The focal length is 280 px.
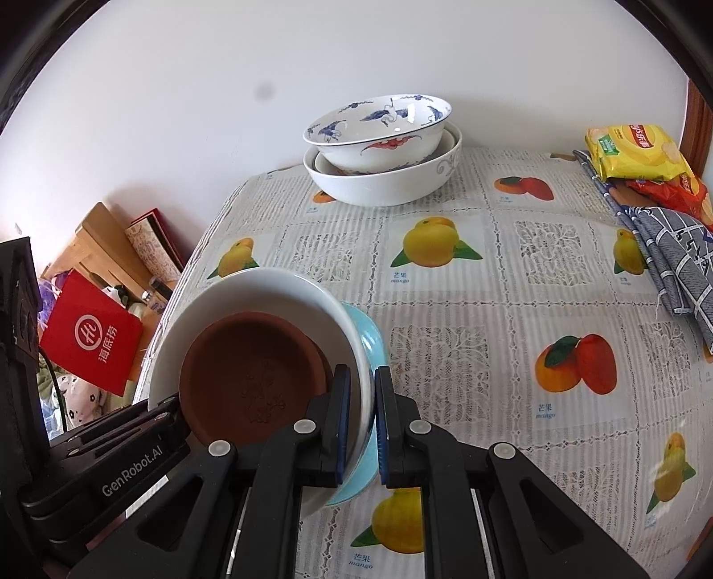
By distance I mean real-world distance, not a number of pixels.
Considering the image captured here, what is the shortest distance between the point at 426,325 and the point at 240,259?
24.8cm

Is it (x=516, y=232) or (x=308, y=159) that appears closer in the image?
(x=516, y=232)

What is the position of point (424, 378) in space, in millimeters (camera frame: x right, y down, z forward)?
(47, 56, 199)

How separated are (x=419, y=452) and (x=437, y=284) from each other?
0.19 meters

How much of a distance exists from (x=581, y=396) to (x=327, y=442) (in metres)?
0.20

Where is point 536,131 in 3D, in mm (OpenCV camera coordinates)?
(288, -286, 318)

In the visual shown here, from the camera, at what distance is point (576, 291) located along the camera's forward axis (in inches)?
7.89

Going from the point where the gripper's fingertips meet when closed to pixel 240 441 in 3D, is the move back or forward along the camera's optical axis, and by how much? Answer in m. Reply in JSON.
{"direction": "back", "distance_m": 0.021}

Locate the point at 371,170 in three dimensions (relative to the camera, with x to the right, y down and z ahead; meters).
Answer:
(0.010, -0.142, 0.269)

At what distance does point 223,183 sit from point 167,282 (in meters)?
0.39

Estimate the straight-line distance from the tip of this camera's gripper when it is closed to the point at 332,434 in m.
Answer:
0.05

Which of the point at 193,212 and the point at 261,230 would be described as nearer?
the point at 261,230

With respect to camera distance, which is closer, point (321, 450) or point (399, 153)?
point (321, 450)

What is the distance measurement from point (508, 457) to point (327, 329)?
9.1 centimetres

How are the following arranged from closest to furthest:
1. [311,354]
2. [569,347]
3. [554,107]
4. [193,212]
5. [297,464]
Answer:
[297,464] < [311,354] < [569,347] < [554,107] < [193,212]

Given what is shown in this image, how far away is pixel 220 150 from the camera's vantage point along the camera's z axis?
1.392 feet

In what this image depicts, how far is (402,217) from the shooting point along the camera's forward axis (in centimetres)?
29.7

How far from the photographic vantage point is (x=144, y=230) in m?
0.54

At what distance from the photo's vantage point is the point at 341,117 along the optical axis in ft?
1.07

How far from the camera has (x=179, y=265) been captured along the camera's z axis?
0.64 m

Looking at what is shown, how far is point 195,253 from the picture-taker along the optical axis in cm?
37.7

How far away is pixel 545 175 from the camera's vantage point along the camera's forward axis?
0.972 ft

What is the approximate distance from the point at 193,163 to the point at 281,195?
26.8cm

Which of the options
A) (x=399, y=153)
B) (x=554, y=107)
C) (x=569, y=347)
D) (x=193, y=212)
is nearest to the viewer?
(x=569, y=347)

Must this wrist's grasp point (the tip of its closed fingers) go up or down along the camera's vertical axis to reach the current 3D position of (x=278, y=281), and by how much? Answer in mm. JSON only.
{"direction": "up", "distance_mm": 48}

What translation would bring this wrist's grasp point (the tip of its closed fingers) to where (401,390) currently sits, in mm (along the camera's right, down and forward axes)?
(28, 29, 70)

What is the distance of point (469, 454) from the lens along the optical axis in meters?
0.07
